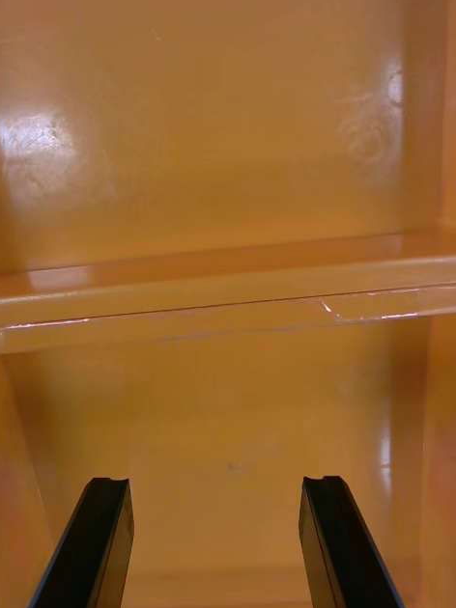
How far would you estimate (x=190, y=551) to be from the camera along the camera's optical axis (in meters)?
0.31

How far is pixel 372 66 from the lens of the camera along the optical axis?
0.23 metres

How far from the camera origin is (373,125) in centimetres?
23.4

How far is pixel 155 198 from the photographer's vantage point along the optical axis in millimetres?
242

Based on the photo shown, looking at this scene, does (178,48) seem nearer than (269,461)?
Yes

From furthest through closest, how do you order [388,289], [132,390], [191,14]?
[132,390] > [191,14] > [388,289]

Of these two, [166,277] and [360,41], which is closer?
[166,277]

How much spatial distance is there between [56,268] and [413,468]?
0.30m

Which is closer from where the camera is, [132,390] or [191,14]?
[191,14]

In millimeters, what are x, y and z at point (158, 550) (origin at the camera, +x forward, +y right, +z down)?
(314, -58, 206)

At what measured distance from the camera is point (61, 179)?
239 millimetres

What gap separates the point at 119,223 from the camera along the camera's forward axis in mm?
246

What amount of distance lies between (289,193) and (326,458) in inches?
7.80

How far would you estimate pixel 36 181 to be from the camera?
0.24 m

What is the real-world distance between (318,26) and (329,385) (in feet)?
0.75

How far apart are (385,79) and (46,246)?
23.6cm

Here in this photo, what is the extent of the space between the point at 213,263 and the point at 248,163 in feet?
0.23

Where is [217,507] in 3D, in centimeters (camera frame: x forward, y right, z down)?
(30.3, -0.8, 16.2)

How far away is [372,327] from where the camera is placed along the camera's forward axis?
266 millimetres

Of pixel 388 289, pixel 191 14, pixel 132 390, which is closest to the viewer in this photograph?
pixel 388 289

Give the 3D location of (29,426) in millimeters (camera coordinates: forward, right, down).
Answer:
(284, -151, 93)

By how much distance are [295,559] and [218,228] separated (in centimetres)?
27.8

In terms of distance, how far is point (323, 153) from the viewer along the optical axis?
0.24 meters
